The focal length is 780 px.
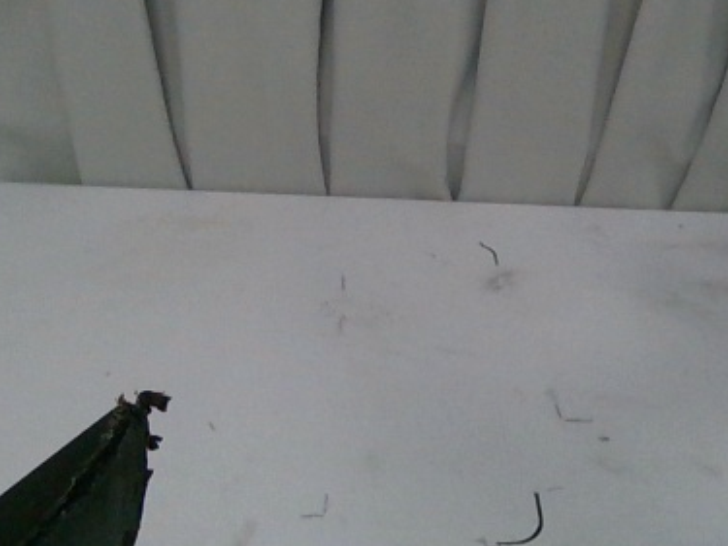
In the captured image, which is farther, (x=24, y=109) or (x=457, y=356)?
(x=24, y=109)

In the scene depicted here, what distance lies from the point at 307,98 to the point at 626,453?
1.202 feet

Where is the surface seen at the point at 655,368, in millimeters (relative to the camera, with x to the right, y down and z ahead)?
(195, 63, 513)

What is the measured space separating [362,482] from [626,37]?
397mm

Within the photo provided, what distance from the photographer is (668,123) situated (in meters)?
0.635

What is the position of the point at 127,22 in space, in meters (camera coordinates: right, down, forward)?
(-0.182, -0.193, 0.592)

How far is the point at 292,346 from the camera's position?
52.5cm

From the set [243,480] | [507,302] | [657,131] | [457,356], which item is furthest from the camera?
[657,131]

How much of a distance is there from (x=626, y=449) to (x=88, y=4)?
1.613ft

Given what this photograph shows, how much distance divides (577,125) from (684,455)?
0.298m

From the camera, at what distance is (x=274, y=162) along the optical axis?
2.221ft

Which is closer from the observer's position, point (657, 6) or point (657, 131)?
point (657, 6)

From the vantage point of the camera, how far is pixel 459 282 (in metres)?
0.591

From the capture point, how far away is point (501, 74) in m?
0.606

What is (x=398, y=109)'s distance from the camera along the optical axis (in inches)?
25.06

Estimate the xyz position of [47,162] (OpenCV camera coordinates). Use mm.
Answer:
(-285, -100, 702)

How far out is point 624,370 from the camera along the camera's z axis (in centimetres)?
51.0

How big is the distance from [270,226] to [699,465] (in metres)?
0.376

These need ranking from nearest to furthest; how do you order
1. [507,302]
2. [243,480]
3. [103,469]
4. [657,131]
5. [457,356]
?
1. [103,469]
2. [243,480]
3. [457,356]
4. [507,302]
5. [657,131]

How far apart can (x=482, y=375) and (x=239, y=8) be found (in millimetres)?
327

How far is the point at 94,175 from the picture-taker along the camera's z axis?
69.8cm

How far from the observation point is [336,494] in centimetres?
41.9

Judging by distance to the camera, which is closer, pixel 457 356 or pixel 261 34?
pixel 457 356
